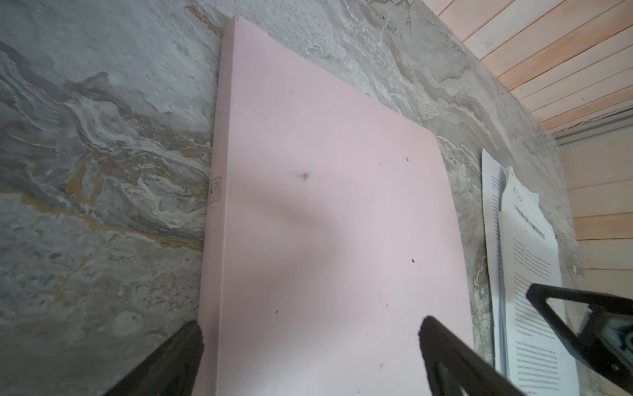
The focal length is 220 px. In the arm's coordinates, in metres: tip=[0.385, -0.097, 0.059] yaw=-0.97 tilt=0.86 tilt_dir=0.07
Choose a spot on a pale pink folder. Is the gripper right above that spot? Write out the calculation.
Pale pink folder: at (335, 256)
Going straight down, the gripper lands at: (285, 320)
Gap right in the picture ≈ 0.033 m
Gap up in the picture ≈ 0.031 m
Picture right, in the arm's axes = (cos(yaw), sin(yaw)) = (cos(-0.97), sin(-0.97)) = (0.565, -0.825)
Picture up, in the arm's axes = (-sin(yaw), cos(yaw)) = (0.825, 0.565)
Move = gap right * picture right + gap up * picture up = 0.033 * (0.565, -0.825) + 0.031 * (0.825, 0.565) = (0.044, -0.010) m
Target = tip + move = (0.385, -0.097) + (0.044, -0.010) = (0.429, -0.107) m
Length of the move = sqrt(0.044^2 + (-0.010)^2) = 0.045 m
Lined up (within 0.02 m)? 0.045 >= 0.02, so no
